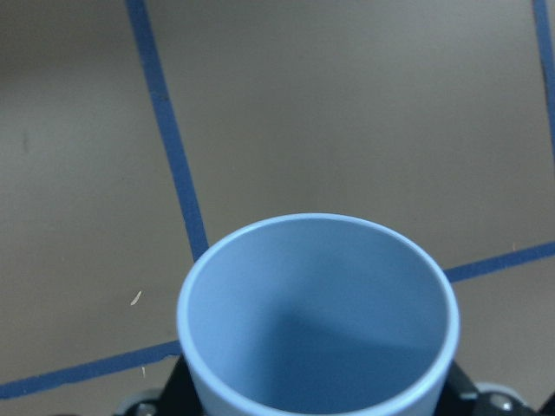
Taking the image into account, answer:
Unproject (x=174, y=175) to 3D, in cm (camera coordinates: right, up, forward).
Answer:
(-5.9, 1.9, 22.9)

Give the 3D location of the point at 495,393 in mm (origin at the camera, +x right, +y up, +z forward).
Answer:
(57, -48, 105)

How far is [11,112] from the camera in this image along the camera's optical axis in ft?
0.695

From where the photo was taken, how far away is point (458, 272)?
26.5 cm

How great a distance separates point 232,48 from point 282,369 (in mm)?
172

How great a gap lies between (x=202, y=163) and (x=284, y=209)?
0.055m

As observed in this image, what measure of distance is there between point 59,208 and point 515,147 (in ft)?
0.923

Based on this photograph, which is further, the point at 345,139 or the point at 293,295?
the point at 345,139

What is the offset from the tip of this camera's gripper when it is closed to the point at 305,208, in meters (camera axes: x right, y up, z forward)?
(0.004, 0.058, 0.083)

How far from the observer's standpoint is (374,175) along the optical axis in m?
0.249

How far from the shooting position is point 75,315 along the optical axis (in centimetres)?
22.7

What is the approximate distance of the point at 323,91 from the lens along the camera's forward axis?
0.238 m

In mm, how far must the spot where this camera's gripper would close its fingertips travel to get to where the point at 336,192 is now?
111

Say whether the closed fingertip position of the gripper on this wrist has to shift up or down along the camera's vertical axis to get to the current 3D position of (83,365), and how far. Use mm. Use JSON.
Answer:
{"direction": "down", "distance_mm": 32}

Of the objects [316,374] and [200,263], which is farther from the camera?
[316,374]

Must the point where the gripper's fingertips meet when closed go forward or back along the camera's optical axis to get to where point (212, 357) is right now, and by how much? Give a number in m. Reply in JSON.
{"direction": "back", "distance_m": 0.038}

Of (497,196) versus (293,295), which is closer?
(293,295)

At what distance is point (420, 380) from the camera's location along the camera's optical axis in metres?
0.103

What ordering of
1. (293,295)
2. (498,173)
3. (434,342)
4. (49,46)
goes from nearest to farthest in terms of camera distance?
(434,342) → (293,295) → (49,46) → (498,173)

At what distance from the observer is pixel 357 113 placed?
24.3 centimetres

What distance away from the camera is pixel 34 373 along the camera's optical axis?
0.742ft

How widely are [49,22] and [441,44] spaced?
0.736 feet

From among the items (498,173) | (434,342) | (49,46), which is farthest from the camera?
(498,173)

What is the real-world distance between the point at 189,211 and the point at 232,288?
11.4cm

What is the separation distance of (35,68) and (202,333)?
0.592 ft

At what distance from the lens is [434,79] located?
0.249m

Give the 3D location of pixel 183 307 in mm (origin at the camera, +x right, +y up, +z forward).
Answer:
(-26, -27, 111)
